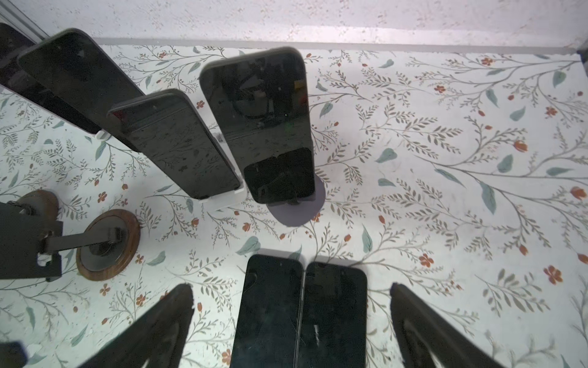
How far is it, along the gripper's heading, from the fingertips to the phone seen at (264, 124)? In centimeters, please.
10.1 centimeters

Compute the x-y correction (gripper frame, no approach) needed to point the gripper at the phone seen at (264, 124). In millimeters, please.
left: 20 millimeters, up: 50 millimeters

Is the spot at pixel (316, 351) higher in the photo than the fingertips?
no

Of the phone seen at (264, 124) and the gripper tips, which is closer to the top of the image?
the phone seen at (264, 124)

